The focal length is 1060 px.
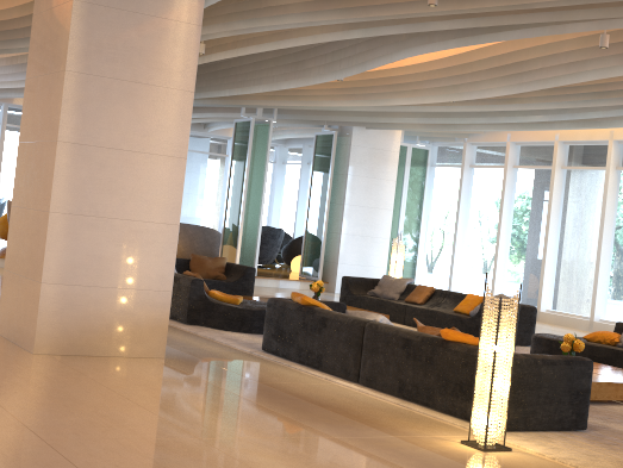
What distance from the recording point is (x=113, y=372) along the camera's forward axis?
8736mm

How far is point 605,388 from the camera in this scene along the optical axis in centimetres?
997

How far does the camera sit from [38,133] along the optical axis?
9682mm

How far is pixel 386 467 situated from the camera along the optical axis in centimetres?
637

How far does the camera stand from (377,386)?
922cm

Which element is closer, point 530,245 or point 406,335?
point 406,335

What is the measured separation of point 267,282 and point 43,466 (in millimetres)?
16209

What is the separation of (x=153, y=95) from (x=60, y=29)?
1.02 metres

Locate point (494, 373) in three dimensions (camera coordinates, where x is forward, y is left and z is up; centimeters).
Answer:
(746, -128, -97)

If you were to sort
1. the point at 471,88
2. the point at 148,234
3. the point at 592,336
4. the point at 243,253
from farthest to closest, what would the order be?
1. the point at 243,253
2. the point at 471,88
3. the point at 592,336
4. the point at 148,234

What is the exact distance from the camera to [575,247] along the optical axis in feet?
65.9

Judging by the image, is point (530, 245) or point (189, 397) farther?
point (530, 245)

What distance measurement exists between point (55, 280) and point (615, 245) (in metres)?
12.7

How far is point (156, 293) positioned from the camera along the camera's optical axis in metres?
9.76

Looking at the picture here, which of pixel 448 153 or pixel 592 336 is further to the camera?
pixel 448 153

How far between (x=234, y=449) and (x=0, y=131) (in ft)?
69.0

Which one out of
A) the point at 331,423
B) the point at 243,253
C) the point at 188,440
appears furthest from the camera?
the point at 243,253

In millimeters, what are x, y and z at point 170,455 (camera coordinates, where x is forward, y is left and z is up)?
(6041, 803, -1262)

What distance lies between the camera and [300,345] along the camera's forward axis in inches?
408

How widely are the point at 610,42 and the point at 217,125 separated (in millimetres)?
16005

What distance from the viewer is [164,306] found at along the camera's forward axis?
9813 millimetres

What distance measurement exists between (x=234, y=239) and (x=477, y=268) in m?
5.20

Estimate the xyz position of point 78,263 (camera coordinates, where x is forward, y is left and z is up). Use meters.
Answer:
(9.35, 2.08, -0.26)
